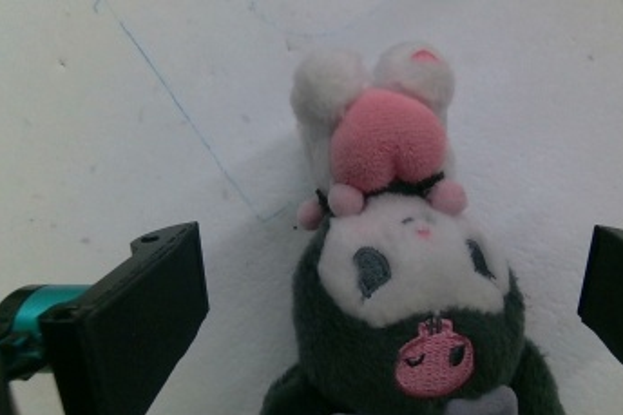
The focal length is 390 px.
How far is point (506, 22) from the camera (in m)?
0.17
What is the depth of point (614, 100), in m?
0.15
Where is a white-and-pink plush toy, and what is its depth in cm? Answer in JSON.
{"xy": [370, 115], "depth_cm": 9.6}
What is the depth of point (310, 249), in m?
0.10
